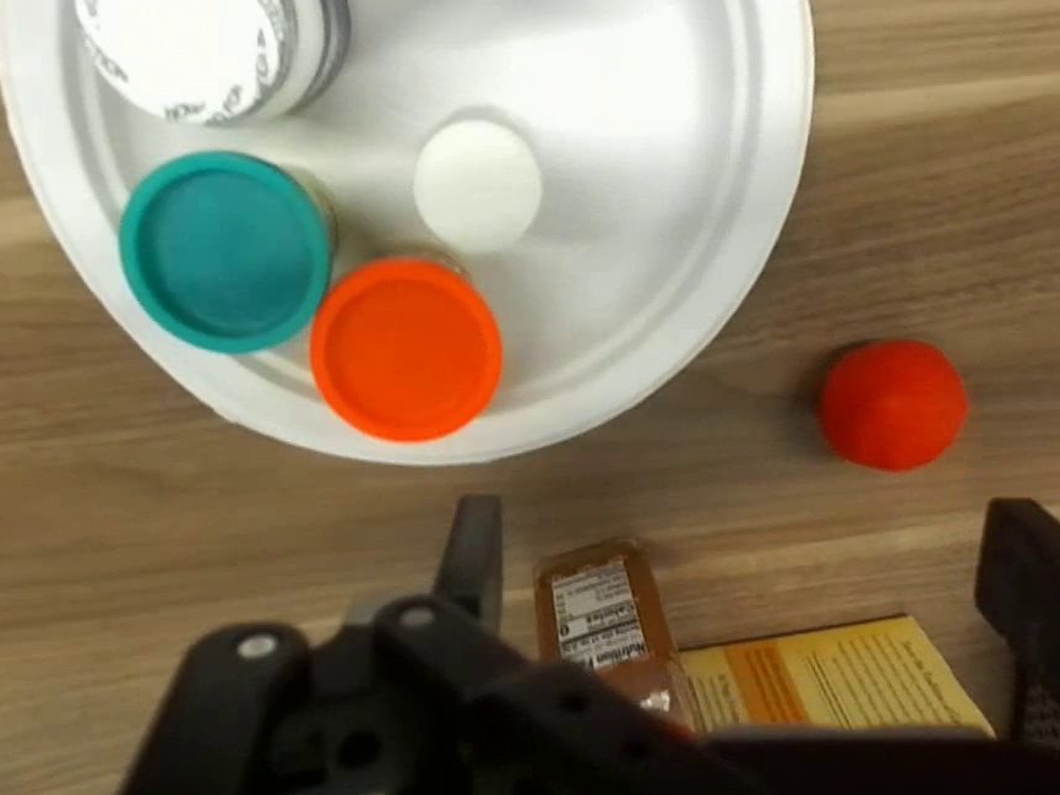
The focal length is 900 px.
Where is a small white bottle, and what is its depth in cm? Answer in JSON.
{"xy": [213, 33], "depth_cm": 17.5}
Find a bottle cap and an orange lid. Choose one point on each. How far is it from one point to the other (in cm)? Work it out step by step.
Bottle cap: at (224, 232), depth ≈ 22.5 cm
Orange lid: at (405, 336), depth ≈ 23.8 cm
Difference in the image plane ≈ 4.9 cm
Depth difference = 23.8 - 22.5 = 1.3 cm
Total distance = sqrt(difference in the image plane^2 + depth difference^2) = sqrt(4.9^2 + 1.3^2) = 5.1 cm
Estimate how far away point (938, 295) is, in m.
0.304
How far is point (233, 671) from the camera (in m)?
0.102
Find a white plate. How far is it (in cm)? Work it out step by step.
Location: (634, 58)
Edges: (44, 211), (787, 211)
Size in the image = 787 - 44 = 743 px
Actual size ≈ 21.0 cm
Depth = focal length * actual size / size in the image = 900 * 21.0 / 743 = 25.4 cm
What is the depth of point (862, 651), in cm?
34.0
